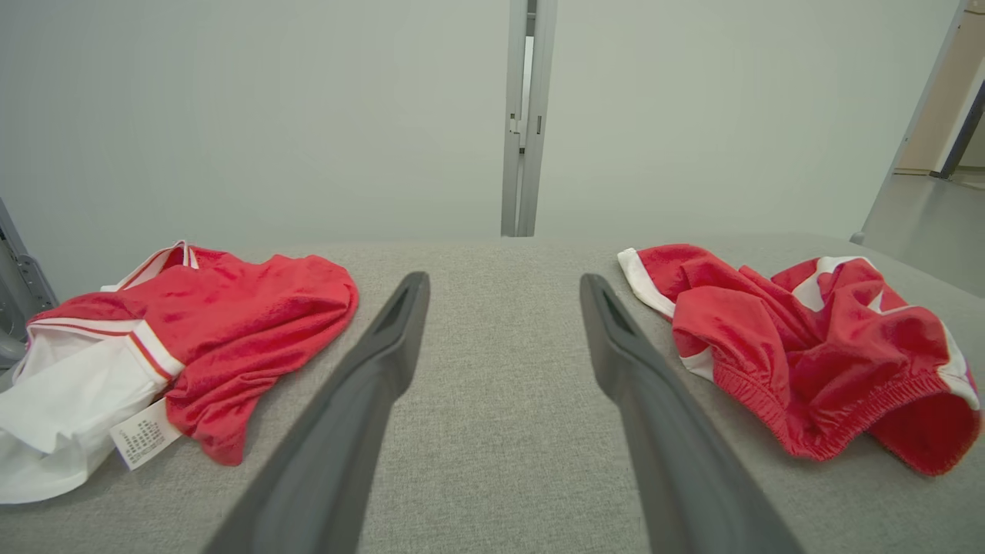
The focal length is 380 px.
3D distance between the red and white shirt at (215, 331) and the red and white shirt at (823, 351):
40cm
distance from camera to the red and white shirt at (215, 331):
25cm
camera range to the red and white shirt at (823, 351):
23cm
